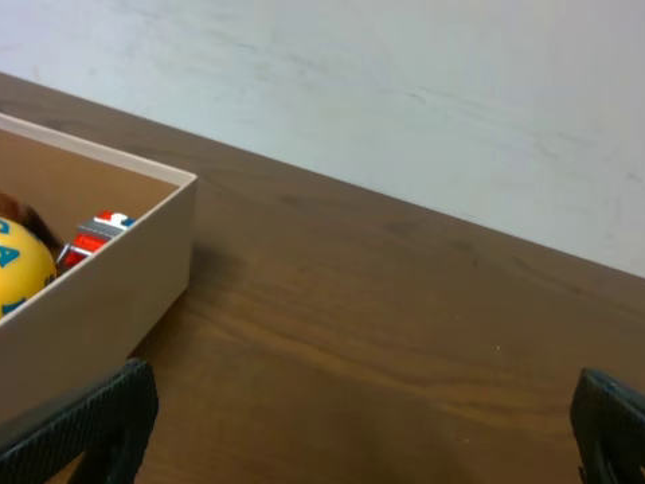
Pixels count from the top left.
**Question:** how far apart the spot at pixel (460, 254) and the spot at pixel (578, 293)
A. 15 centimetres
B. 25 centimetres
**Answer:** A

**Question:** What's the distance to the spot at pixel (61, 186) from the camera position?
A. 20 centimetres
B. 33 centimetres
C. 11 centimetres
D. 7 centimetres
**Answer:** B

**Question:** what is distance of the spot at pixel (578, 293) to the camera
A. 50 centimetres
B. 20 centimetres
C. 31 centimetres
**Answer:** A

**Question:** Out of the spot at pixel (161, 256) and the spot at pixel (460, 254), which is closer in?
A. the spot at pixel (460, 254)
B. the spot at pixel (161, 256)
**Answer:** B

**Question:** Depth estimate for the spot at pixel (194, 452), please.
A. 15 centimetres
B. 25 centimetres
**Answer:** B

